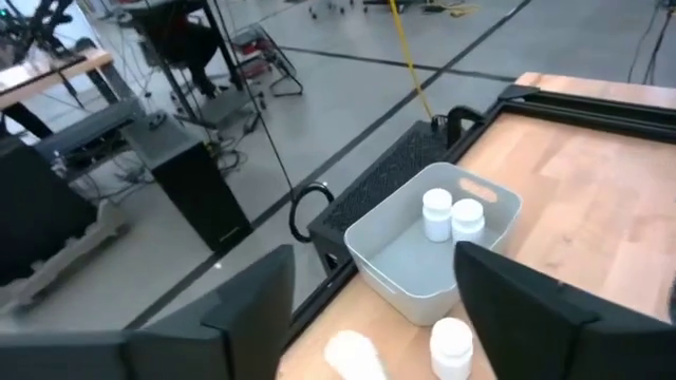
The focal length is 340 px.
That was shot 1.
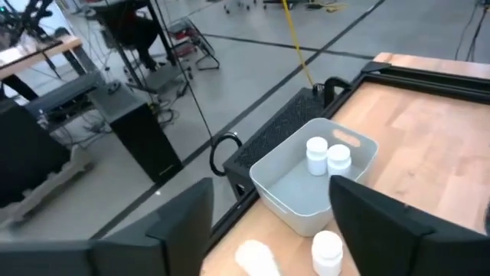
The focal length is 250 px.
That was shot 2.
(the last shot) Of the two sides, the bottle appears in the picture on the right.
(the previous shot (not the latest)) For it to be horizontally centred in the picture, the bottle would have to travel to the left.
